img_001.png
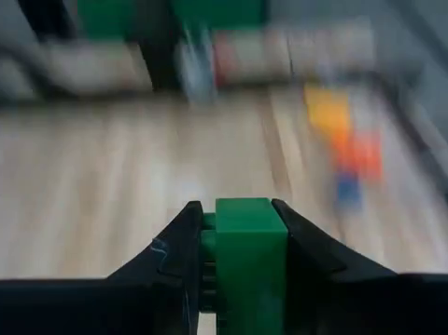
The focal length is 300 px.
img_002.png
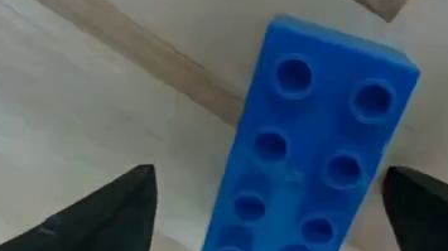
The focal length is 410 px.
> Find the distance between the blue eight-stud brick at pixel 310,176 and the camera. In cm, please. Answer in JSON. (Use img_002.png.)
{"result_cm": 8.6}
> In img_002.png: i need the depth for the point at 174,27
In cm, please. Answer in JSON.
{"result_cm": 10.3}
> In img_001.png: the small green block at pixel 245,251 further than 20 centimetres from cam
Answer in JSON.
{"result": false}
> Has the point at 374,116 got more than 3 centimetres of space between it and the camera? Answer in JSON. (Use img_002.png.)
{"result": true}
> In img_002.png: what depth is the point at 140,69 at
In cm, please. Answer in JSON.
{"result_cm": 10.9}
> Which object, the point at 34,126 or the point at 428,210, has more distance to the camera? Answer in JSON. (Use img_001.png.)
{"result": "point at 34,126"}
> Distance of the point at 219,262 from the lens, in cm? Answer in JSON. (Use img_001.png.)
{"result_cm": 8.1}
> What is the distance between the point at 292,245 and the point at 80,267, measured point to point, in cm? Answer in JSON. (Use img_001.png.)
{"result_cm": 34.5}
